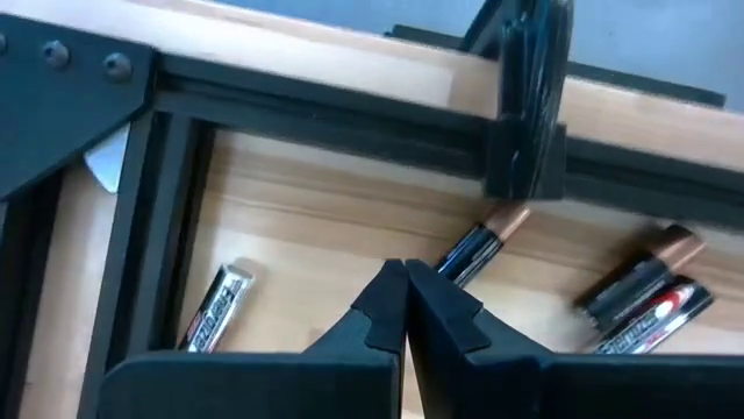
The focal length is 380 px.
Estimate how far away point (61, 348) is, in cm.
14.7
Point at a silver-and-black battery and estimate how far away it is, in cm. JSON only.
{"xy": [234, 281], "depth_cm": 14.4}
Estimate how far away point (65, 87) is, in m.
0.124
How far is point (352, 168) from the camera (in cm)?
14.9
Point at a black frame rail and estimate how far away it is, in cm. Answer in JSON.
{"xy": [86, 83], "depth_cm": 12.4}
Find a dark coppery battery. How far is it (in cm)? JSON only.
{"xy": [608, 303], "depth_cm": 14.1}
